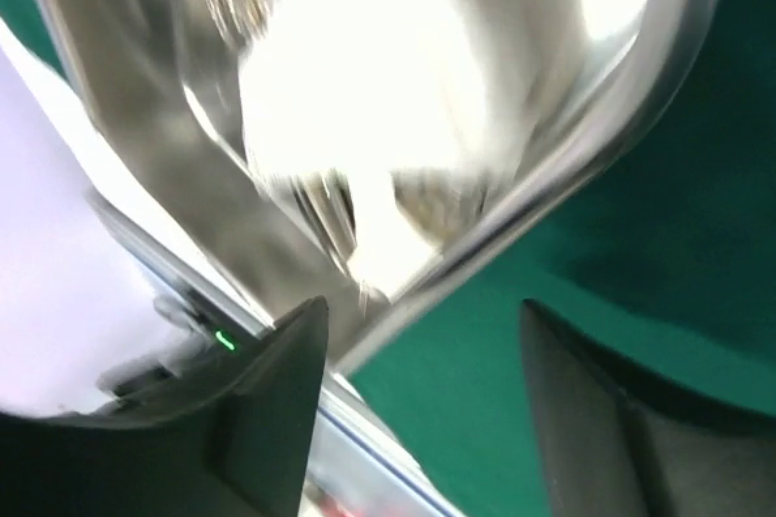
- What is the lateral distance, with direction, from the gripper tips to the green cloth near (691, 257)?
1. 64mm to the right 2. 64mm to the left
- 1.
